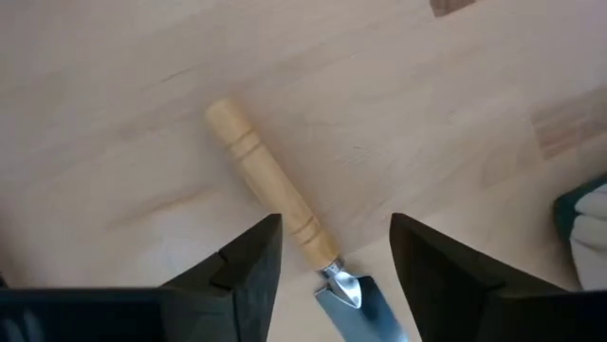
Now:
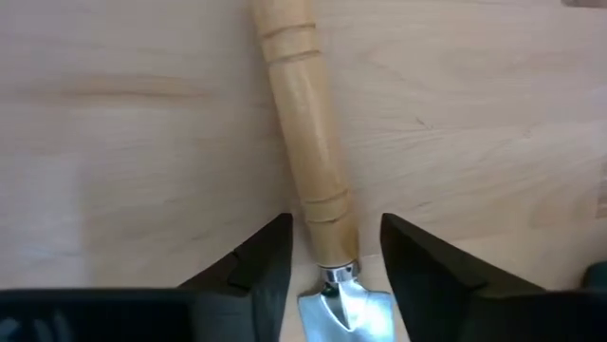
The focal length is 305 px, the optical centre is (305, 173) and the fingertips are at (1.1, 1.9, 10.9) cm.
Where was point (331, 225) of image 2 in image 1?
[308, 245]
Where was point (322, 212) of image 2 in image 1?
[299, 239]
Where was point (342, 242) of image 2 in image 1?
[320, 251]
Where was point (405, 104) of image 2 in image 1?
[340, 139]
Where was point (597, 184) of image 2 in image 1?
[534, 133]
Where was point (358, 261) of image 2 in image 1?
[341, 259]
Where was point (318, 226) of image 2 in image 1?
[302, 247]
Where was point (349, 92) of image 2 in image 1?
[297, 148]
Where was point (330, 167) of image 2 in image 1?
[293, 210]
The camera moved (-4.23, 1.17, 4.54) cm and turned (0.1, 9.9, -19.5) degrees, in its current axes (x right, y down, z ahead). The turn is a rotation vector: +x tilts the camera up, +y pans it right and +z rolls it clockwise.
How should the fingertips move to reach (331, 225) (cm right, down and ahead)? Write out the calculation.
In image 1: (308, 245)
Lens distortion: small
Without the rotation = (308, 245) rotated by (-0.1, -9.9, 19.5) degrees = (231, 235)
Disparity in x = 231 − 331 = -100 px
Pixels from centre = 231 − 305 = -74 px
Depth = (focal length × move right − pixels from centre × move ahead) ÷ disparity = (305 × (-4.23) − (-74) × 4.54) ÷ (-100) = (-1290.15 − (-335.96)) ÷ (-100) = -954.19 ÷ (-100) = 9.5 cm
Right of the camera = (x − centre x) × depth ÷ focal length = (331 − 305) × 9.5 ÷ 305 = 0.8 cm
Down from the camera = (y − centre y) × depth ÷ focal length = (225 − 173) × 9.5 ÷ 305 = 1.6 cm
From the fingertips = (right, down, depth) − fingertips = (0.8, 1.6, 9.5) − (1.1, 1.9, 10.9) = (-0.3, -0.3, -1.4) cm
Between the fingers? yes
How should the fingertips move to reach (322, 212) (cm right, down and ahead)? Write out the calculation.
In image 1: (299, 239)
Lens distortion: small
Without the rotation = (299, 239) rotated by (-0.1, -9.9, 19.5) degrees = (224, 226)
Disparity in x = 224 − 322 = -98 px
Pixels from centre = 224 − 305 = -81 px
Depth = (focal length × move right − pixels from centre × move ahead) ÷ disparity = (305 × (-4.23) − (-81) × 4.54) ÷ (-98) = (-1290.15 − (-367.74)) ÷ (-98) = -922.41 ÷ (-98) = 9.4 cm
Right of the camera = (x − centre x) × depth ÷ focal length = (322 − 305) × 9.4 ÷ 305 = 0.5 cm
Down from the camera = (y − centre y) × depth ÷ focal length = (212 − 173) × 9.4 ÷ 305 = 1.2 cm
From the fingertips = (right, down, depth) − fingertips = (0.5, 1.2, 9.4) − (1.1, 1.9, 10.9) = (-0.6, -0.7, -1.5) cm
Between the fingers? maybe
